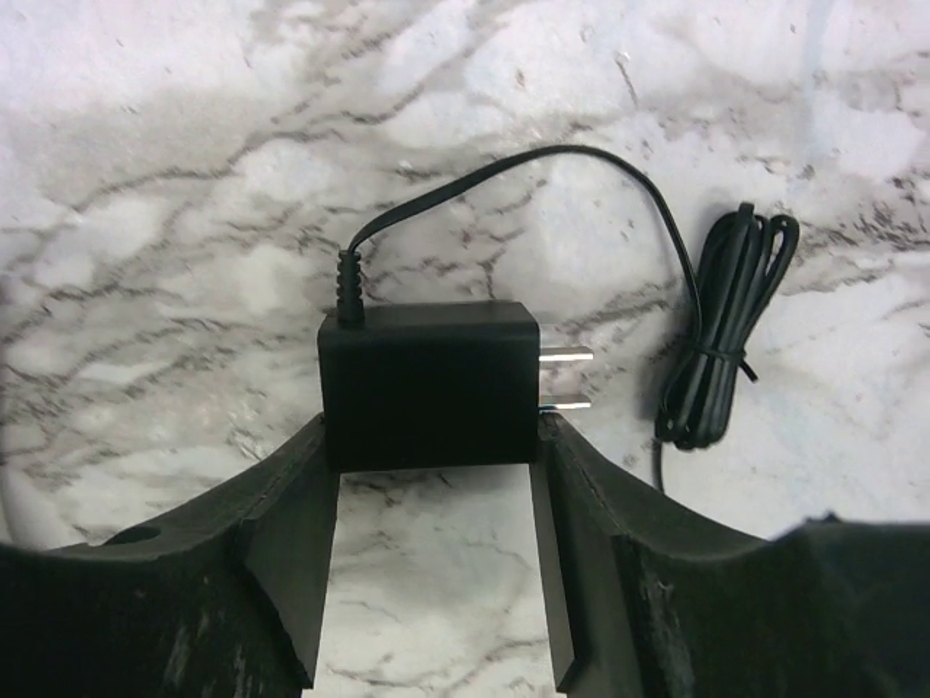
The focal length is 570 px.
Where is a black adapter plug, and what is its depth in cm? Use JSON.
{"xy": [430, 386], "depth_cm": 13.1}
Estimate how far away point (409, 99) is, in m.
0.134
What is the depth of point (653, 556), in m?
0.060
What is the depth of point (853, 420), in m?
0.174
